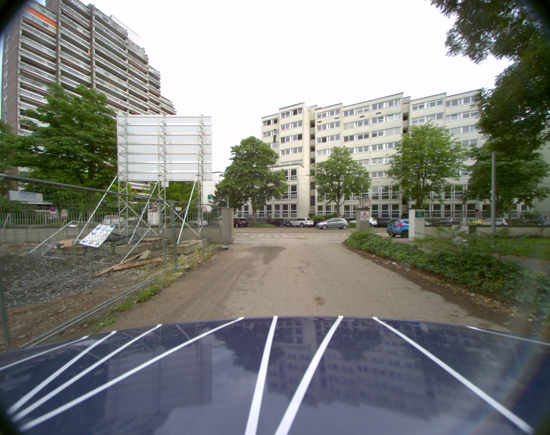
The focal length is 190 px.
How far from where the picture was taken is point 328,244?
11.2 metres

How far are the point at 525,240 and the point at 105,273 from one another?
63.7 ft

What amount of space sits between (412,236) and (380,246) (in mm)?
5206

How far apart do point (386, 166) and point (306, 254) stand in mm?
38665

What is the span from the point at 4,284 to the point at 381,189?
44937 mm

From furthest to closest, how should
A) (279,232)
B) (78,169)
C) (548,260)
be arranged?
(279,232)
(78,169)
(548,260)

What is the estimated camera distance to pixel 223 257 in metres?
7.67

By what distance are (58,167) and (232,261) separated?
1440 centimetres

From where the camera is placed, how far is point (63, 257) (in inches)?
289

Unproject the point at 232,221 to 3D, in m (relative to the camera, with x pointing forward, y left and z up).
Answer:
(10.65, 2.39, -0.12)

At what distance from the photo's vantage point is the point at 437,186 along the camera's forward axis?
1213 inches

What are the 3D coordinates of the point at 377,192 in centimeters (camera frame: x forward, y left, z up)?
(4341, -2272, 596)

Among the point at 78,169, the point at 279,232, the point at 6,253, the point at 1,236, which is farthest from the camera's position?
the point at 279,232

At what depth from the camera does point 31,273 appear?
4.88m

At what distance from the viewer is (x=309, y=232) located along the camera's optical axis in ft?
68.2

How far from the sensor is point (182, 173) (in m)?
10.2

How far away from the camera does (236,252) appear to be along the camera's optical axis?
29.3 ft

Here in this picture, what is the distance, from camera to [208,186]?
151ft

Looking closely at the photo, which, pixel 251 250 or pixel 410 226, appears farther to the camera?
pixel 410 226

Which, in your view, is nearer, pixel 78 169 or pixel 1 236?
pixel 1 236

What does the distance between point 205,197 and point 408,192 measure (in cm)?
4242

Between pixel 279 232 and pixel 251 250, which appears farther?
pixel 279 232

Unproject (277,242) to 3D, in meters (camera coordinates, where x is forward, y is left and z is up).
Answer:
(12.54, -0.07, -1.51)
